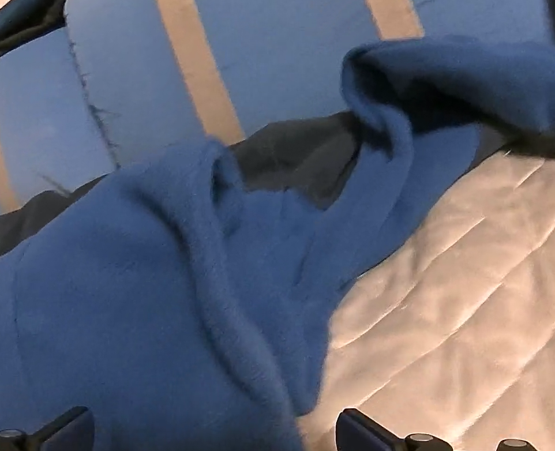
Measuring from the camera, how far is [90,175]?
569mm

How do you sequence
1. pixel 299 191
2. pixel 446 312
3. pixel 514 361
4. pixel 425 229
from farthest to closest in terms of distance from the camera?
1. pixel 299 191
2. pixel 425 229
3. pixel 446 312
4. pixel 514 361

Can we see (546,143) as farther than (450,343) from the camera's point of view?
Yes

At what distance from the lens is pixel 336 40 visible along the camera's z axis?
41.2 centimetres

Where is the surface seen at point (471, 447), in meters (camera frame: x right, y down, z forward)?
(0.086, 0.088, 0.152)

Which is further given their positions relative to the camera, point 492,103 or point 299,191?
point 299,191

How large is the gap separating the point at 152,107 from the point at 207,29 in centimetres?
12.1

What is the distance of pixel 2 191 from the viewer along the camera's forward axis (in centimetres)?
59.5

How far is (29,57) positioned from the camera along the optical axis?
55.6 cm

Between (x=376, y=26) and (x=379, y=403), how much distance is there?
35.6 cm

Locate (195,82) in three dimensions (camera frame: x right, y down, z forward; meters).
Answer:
(-0.089, -0.168, 0.474)

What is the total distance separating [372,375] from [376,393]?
0.012 meters

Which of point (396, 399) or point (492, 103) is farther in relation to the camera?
point (492, 103)

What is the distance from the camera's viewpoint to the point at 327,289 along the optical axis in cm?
24.9

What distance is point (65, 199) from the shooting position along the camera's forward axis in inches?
18.54

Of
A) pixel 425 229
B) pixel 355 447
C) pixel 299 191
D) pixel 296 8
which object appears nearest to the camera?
pixel 355 447

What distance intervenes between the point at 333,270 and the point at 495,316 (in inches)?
3.92

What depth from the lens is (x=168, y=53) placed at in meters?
0.472

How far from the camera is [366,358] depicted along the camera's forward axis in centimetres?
21.3

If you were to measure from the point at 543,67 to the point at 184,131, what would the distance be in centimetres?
39.2

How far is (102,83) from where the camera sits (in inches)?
20.41

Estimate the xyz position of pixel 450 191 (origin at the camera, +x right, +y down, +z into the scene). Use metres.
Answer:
(0.127, -0.029, 0.301)

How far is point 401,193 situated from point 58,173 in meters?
0.493
